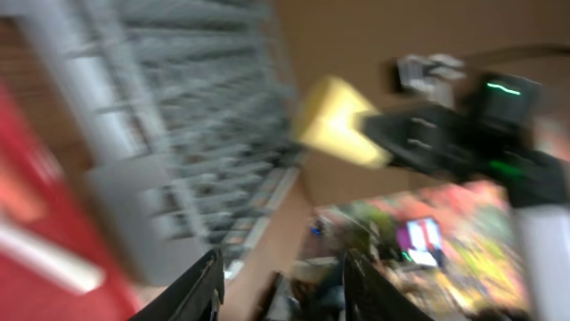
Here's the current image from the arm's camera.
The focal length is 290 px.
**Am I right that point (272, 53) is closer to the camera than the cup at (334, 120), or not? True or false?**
false

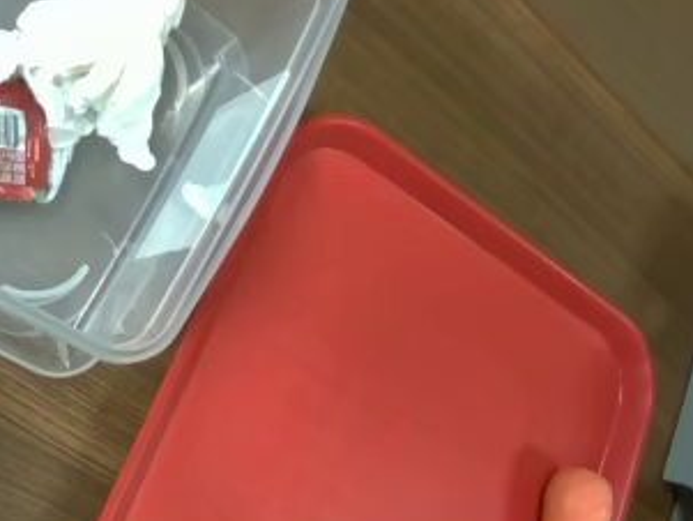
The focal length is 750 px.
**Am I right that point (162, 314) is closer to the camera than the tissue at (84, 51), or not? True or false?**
true

